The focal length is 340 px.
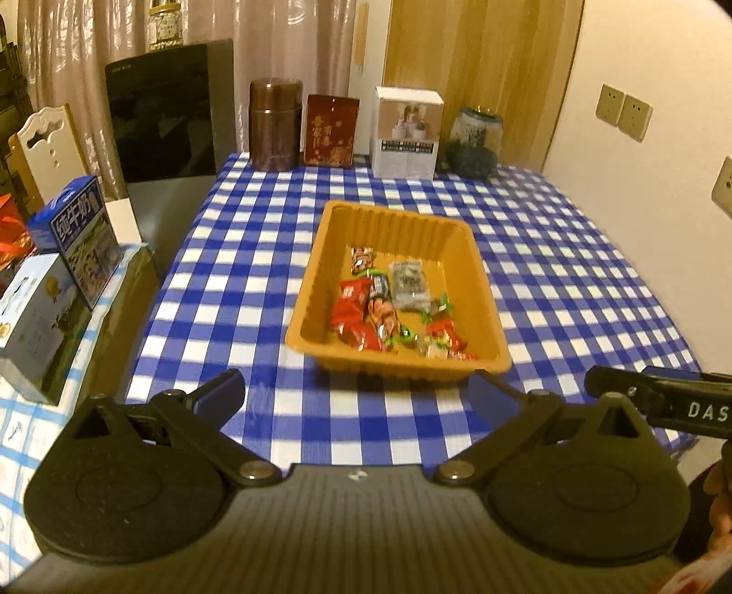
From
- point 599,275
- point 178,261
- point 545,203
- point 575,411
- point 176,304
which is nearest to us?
point 575,411

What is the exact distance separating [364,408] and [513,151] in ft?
2.740

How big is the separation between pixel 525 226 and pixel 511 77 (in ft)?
1.366

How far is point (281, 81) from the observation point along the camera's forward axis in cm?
59.9

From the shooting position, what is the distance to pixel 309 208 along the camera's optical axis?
589 millimetres

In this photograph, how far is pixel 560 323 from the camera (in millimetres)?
432

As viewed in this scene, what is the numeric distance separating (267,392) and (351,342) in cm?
10.4

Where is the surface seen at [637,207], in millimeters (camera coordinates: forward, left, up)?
(538, -609, 177)

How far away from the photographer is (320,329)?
14.33 inches

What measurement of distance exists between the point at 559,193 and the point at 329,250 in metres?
0.709

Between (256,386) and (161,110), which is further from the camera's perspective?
(161,110)

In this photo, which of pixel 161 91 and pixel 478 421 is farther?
pixel 161 91

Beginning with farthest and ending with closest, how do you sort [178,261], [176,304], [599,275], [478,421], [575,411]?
[599,275]
[178,261]
[176,304]
[478,421]
[575,411]

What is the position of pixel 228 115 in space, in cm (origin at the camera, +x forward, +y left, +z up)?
(91.2, 39.6, 53.9)

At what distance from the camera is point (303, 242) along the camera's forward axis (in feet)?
1.687

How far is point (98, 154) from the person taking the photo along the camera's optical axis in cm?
141.7

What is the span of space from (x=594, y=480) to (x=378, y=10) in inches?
38.26

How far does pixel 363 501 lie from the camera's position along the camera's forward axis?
52 millimetres

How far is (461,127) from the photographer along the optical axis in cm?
69.2

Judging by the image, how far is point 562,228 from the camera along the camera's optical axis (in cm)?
64.2

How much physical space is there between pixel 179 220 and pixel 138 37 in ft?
3.595

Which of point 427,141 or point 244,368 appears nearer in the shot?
point 244,368

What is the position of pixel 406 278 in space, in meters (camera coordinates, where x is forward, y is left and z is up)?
(0.441, -0.066, 0.013)
